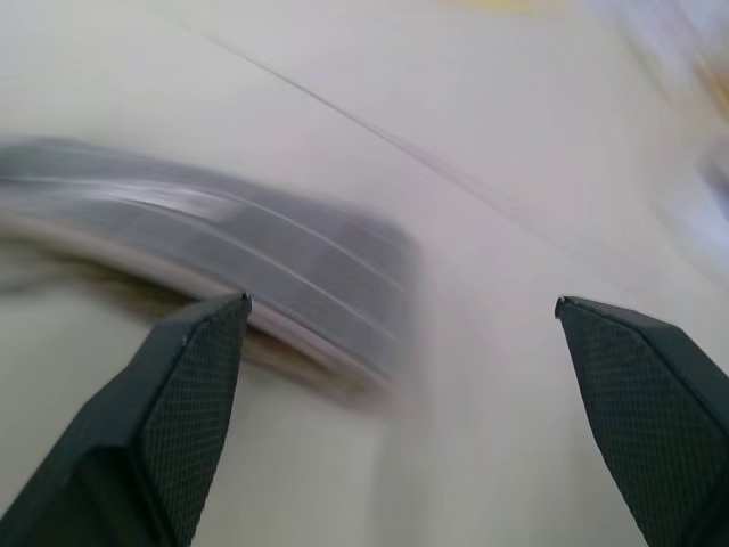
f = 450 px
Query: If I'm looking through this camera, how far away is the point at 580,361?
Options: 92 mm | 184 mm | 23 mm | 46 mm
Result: 92 mm
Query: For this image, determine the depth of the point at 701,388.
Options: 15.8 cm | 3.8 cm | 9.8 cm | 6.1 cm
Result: 6.1 cm
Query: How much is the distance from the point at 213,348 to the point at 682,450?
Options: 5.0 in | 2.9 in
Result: 2.9 in
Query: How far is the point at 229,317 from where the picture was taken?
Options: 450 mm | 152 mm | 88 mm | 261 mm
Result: 88 mm
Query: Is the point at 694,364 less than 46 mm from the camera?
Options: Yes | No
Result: No
